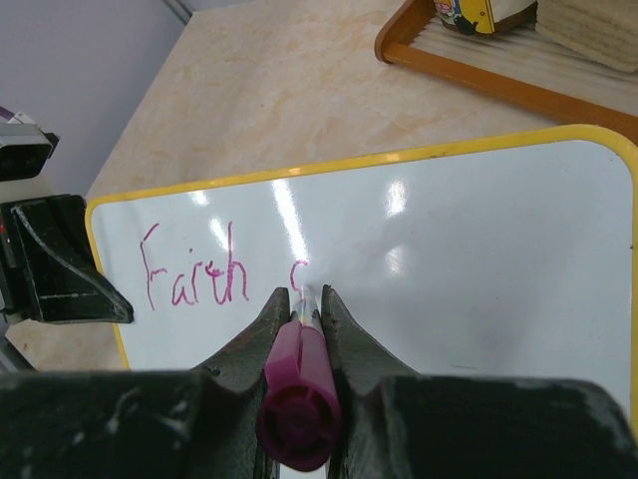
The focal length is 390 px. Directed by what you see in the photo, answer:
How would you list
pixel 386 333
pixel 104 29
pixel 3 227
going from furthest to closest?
pixel 104 29
pixel 3 227
pixel 386 333

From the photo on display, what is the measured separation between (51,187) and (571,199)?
0.394 metres

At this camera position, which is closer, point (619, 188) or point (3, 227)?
point (619, 188)

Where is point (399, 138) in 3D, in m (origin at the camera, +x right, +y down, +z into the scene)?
(0.086, -0.112, 0.418)

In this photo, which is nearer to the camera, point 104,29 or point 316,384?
point 316,384

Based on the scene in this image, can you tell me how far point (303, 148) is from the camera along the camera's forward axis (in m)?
0.482

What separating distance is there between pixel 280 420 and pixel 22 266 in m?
0.333

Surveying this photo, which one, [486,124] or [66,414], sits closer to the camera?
[66,414]

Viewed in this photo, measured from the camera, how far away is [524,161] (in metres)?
0.157

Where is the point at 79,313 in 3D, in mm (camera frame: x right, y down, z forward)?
(-202, 60, 327)

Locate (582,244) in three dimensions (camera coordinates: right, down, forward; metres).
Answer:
(0.106, 0.001, 0.155)

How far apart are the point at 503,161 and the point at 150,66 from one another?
82.6 cm

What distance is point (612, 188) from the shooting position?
0.146m

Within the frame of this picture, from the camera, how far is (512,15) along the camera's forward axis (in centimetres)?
36.4

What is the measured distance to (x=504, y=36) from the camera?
15.54 inches

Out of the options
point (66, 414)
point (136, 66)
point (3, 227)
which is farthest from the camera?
point (136, 66)

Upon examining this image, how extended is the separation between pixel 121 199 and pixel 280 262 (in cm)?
14.2

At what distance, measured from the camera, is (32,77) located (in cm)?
64.5

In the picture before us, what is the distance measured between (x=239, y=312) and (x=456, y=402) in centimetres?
22.7

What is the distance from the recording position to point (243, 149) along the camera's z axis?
53.8 centimetres

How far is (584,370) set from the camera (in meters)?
0.163

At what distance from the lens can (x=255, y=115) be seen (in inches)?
21.78

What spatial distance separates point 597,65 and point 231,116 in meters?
0.447
